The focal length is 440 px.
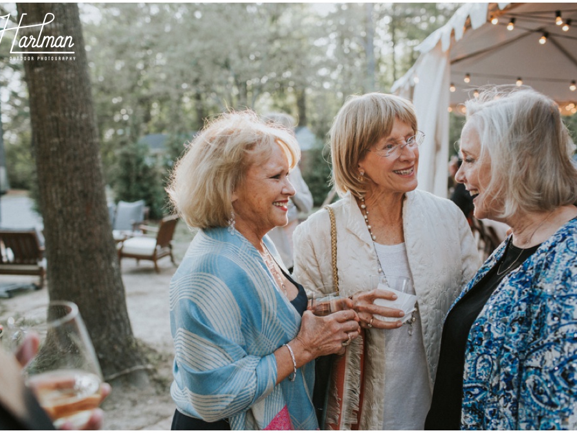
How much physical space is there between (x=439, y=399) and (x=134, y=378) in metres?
3.24

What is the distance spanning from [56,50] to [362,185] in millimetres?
2849

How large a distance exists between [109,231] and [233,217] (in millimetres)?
2633

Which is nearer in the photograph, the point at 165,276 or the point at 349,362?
the point at 349,362

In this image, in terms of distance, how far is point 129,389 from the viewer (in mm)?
3934

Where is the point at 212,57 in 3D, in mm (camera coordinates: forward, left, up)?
(16455, 2839, 5951)

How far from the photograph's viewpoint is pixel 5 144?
20.4m

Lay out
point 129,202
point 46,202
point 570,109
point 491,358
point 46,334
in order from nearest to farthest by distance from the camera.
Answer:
point 46,334 < point 491,358 < point 46,202 < point 570,109 < point 129,202

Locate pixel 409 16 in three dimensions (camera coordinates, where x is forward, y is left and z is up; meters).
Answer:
(21.00, -5.80, 9.61)

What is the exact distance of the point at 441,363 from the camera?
1584 millimetres

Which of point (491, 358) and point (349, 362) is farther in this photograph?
point (349, 362)

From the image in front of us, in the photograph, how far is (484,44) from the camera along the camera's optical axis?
562 centimetres

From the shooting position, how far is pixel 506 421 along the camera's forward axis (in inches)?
51.4

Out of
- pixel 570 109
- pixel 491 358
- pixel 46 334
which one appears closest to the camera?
pixel 46 334

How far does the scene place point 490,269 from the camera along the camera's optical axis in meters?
1.57

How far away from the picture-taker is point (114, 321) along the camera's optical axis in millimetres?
3907

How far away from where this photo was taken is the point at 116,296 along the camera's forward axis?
3899mm

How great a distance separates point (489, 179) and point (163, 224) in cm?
745

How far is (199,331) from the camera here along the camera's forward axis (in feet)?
4.49

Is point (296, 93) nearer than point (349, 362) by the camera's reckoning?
No

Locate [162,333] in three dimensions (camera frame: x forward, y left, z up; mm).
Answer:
(5562, 1594, -1469)

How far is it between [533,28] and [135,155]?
43.5ft

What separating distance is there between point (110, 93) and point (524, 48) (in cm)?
1585
